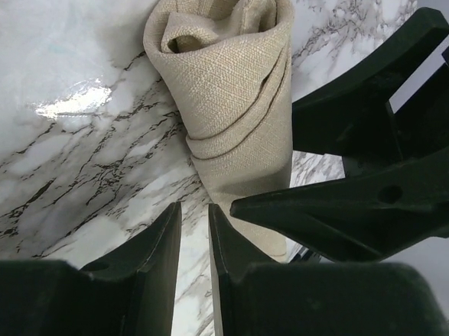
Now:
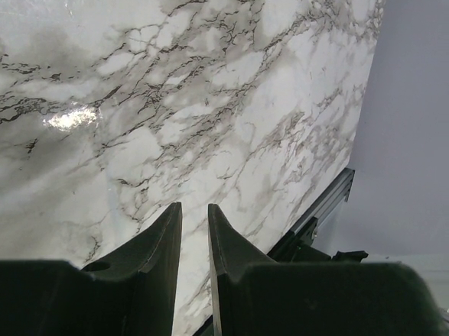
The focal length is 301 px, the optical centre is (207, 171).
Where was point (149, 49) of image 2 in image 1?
[96, 121]
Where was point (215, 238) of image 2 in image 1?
on the gripper
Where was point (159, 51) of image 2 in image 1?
[113, 120]
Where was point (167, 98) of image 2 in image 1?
[131, 174]
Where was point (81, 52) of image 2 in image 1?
out of view
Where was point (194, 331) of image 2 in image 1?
out of view
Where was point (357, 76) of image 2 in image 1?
hidden
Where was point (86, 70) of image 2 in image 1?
out of view
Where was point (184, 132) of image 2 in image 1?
[160, 205]
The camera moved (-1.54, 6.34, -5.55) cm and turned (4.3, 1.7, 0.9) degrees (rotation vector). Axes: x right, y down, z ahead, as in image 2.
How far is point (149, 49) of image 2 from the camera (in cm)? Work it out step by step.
Same point in image 1: (96, 121)
Lens distortion: small
With the camera's turn undone = (96, 121) rotated by (-4.3, -1.7, -0.9) degrees = (86, 145)
Disparity in y = 145 - 49 = 96 px
Pixels from centre = 145 - 171 = -26 px
Depth = (focal length * move down - pixels from centre * move ahead) / disparity = (301 * 6.34 - (-26) * (-5.55)) / 96 = (1908.34 - 144.3) / 96 = 1764.04 / 96 = 18.4 cm
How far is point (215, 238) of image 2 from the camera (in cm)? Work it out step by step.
Same point in image 1: it moves with the camera, so can't triangulate
Depth by eye: about 9.6 cm
